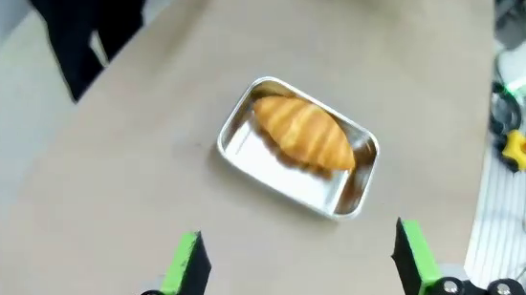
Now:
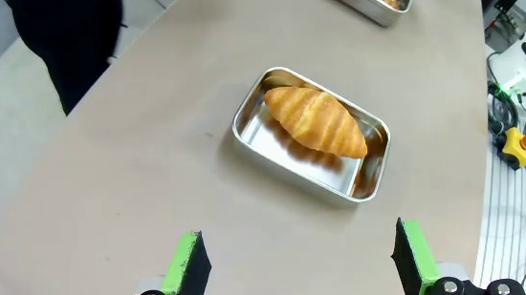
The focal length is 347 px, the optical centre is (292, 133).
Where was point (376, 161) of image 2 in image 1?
[364, 172]
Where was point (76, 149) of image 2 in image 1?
[71, 157]
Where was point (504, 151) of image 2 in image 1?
[504, 153]
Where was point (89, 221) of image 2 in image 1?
[84, 227]
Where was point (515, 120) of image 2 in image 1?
[519, 121]
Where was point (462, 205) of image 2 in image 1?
[450, 217]
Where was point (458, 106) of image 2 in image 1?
[457, 113]
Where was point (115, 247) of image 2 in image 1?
[107, 252]
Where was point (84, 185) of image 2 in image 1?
[79, 192]
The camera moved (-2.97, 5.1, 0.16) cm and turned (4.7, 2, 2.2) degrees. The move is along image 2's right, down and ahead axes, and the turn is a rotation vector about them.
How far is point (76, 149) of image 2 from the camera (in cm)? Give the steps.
In image 1: (71, 157)
Lens distortion: too large to triangulate
Depth by eye: about 35.6 cm
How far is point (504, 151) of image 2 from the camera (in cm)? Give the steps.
In image 1: (504, 153)
Lens distortion: too large to triangulate
Depth by eye: about 75.8 cm
